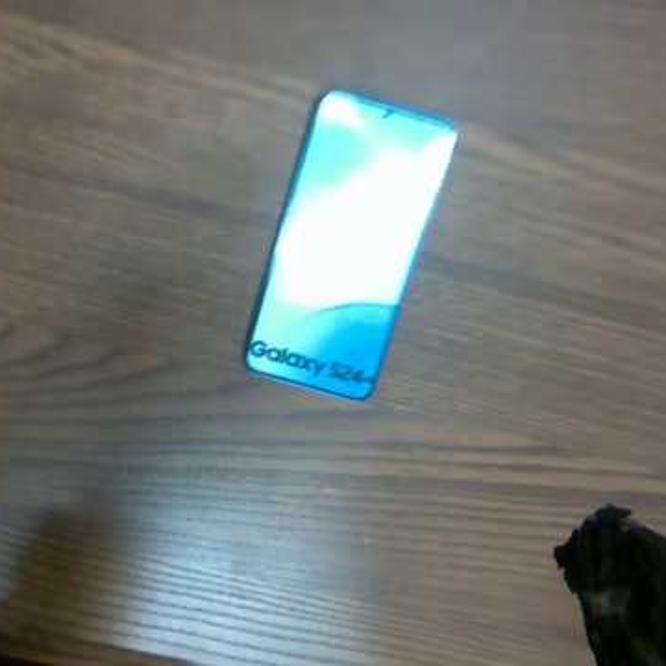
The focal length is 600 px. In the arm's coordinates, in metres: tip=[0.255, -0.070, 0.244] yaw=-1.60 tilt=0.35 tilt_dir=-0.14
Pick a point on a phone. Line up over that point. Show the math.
Phone: at (376, 158)
Spot straight below the gripper: (227, 347)
Error right in the image ≈ 0.078 m
Error up in the image ≈ 0.105 m
Image right, in the arm's axes = (cos(yaw), sin(yaw)) = (cos(-1.60), sin(-1.60)) = (-0.029, -1.000)
Image up, in the arm's axes = (-sin(yaw), cos(yaw)) = (1.000, -0.029)
Move = error right × image right + error up × image up = 0.078 × (-0.029, -1.000) + 0.105 × (1.000, -0.029) = (0.103, -0.081) m
Goal = tip + move = (0.255, -0.070) + (0.103, -0.081) = (0.358, -0.151) m
Distance to move = √(0.103² + (-0.081)²) = 0.131 m
Lined up to begin with (within 0.02 m)? 0.131 ≥ 0.02, so no
